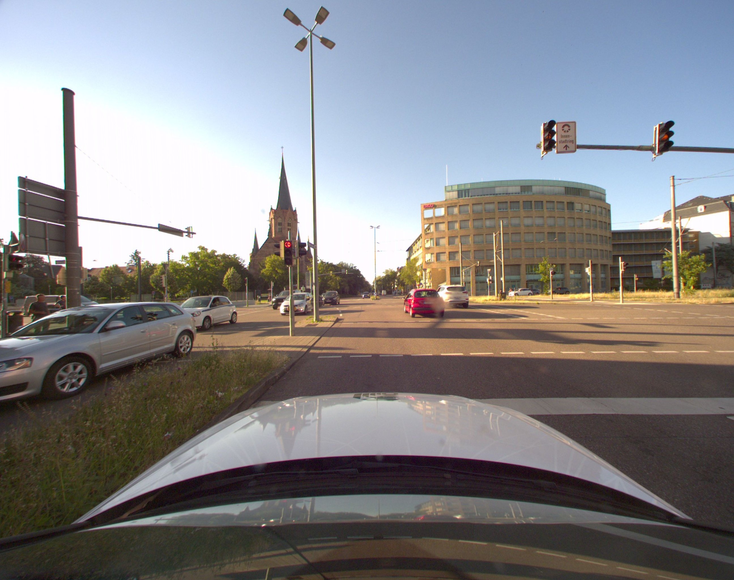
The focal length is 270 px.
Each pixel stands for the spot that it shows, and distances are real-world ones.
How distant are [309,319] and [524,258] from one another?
198 feet

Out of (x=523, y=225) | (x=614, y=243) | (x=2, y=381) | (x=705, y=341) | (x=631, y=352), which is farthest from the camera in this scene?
(x=614, y=243)

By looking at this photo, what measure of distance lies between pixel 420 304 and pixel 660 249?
327ft

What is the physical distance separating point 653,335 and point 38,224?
79.7ft

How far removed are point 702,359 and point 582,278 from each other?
72.8 metres

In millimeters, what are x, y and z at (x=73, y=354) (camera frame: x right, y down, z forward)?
(-4748, 1035, 4365)

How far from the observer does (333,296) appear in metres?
30.3

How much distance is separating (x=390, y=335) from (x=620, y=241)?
96201mm

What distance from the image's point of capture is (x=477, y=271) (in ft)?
222

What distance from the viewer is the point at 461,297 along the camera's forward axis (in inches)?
723

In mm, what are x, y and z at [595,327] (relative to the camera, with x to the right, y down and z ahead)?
(8057, 1393, 9917)

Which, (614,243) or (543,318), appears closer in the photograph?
(543,318)

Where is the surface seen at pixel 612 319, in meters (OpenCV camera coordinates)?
(10.37, 1.34, 11.82)

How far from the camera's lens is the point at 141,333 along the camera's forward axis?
18.5ft

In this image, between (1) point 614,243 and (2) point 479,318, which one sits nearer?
(2) point 479,318

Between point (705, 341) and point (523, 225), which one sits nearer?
point (705, 341)

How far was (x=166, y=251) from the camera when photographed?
6152cm

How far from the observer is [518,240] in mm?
61421

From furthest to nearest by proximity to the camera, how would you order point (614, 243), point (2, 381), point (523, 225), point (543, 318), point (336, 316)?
point (614, 243), point (523, 225), point (336, 316), point (543, 318), point (2, 381)

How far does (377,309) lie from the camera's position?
788 inches

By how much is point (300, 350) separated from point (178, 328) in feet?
9.85

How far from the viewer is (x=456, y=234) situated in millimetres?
63211

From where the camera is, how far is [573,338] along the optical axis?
781cm
